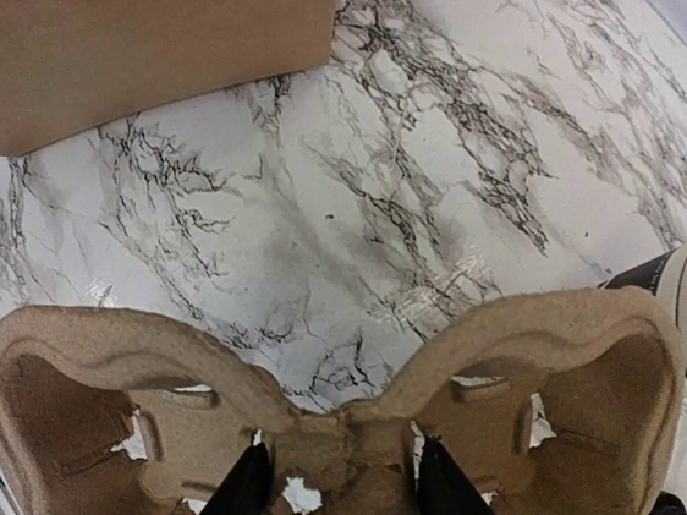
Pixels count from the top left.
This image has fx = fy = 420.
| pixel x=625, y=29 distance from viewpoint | 0.305 metres |
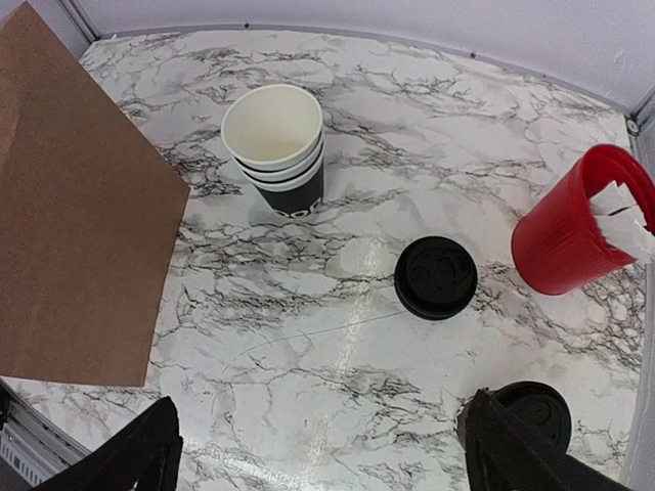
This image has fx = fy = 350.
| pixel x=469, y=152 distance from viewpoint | 0.418 metres |
